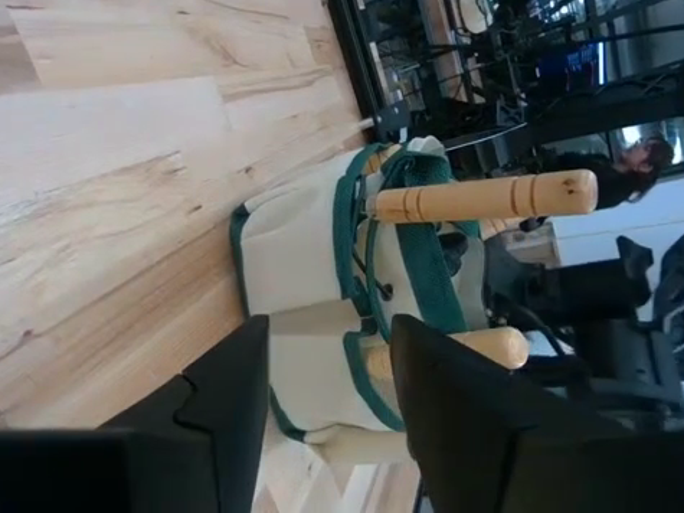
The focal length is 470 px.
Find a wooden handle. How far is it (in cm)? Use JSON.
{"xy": [555, 193], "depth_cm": 18.5}
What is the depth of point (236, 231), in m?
0.335
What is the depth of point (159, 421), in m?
0.060
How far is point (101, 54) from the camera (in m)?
0.267
